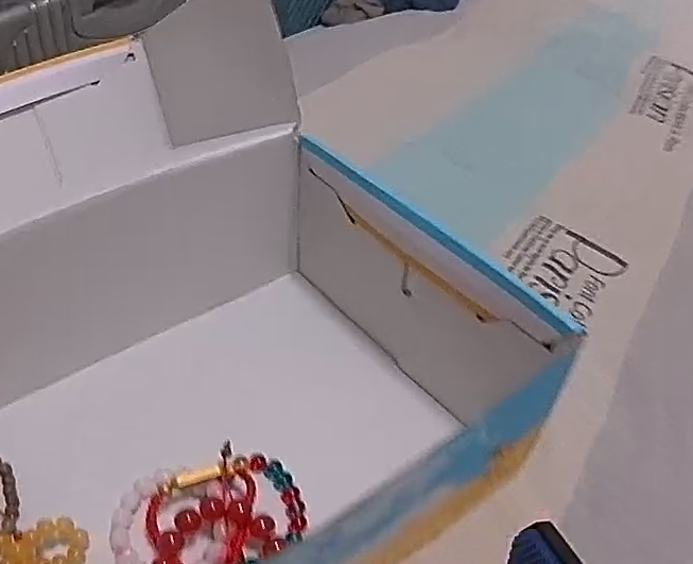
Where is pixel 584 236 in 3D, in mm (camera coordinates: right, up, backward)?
(230, 47, -602)

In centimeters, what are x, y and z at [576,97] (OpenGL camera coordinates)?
(32.3, 25.8, -84.6)

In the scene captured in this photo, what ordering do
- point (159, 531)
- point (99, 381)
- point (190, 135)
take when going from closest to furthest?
point (159, 531) → point (99, 381) → point (190, 135)

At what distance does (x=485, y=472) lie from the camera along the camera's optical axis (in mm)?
316

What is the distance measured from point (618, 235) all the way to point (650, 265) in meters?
0.05

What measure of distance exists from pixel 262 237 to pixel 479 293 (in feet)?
0.56

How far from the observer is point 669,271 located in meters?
0.58

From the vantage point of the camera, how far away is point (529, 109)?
796mm

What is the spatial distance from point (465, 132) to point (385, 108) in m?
0.10

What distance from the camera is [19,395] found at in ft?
1.23

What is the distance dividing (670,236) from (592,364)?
25.2 centimetres

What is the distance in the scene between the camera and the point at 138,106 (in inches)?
22.61

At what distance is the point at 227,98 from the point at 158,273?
0.519 ft

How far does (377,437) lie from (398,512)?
0.12m

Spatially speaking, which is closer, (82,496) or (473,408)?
(82,496)

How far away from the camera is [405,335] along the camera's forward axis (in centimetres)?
40.7

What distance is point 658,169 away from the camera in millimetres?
738

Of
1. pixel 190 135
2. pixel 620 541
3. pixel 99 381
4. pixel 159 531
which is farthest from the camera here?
pixel 190 135

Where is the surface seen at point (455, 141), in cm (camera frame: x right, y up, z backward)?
(12.2, 15.5, -70.5)

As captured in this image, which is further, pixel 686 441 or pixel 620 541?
pixel 686 441

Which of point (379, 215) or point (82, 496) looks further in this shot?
point (379, 215)

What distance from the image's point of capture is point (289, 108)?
0.42 m

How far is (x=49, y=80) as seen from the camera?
0.52 m
